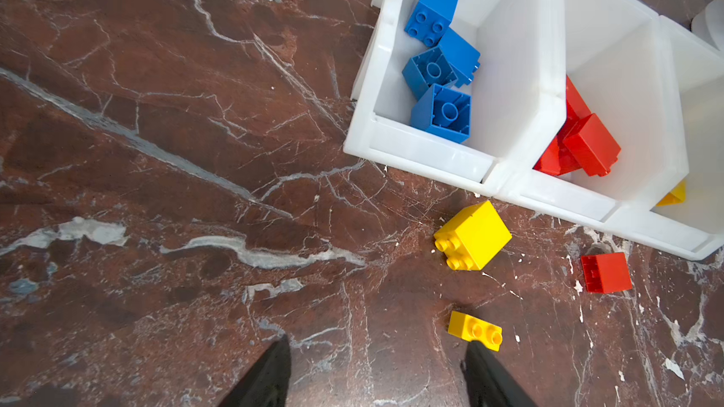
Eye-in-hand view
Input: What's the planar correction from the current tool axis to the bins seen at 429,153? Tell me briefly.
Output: Move 3.9 cm right and 2.3 cm up.
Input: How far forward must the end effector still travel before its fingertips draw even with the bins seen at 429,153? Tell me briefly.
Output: Roughly 12.6 cm ahead of the tips.
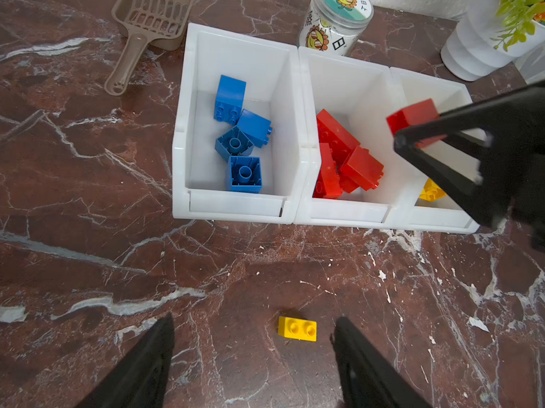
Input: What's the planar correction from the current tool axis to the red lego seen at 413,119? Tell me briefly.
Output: Move 12.2 cm right and 5.4 cm up.
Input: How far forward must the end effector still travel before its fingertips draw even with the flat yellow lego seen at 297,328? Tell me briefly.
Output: Roughly 8.4 cm ahead of the tips.
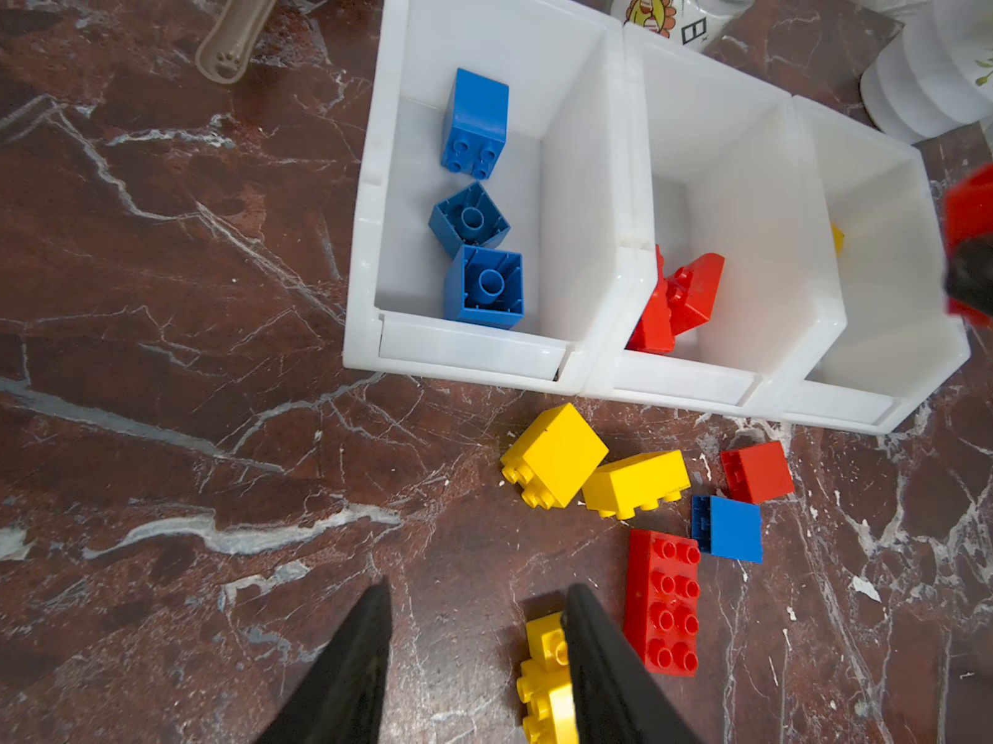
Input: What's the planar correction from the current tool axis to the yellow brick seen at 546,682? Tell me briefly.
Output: Move 3.3 cm right and 11.8 cm down.
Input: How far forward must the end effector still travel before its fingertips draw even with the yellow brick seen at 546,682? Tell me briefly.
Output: Roughly 4.9 cm ahead of the tips.
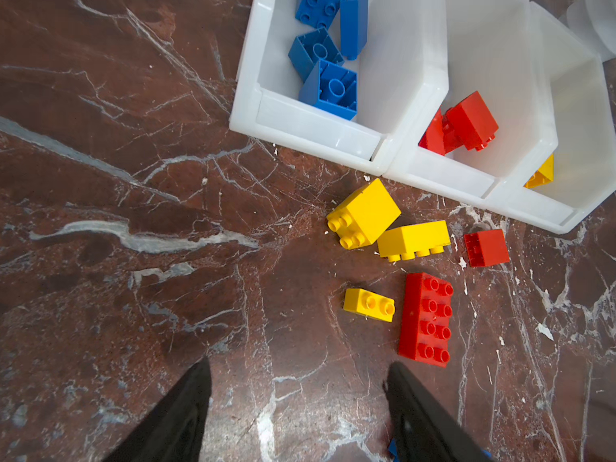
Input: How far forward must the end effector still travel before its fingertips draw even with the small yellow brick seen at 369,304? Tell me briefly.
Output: Roughly 8.9 cm ahead of the tips.
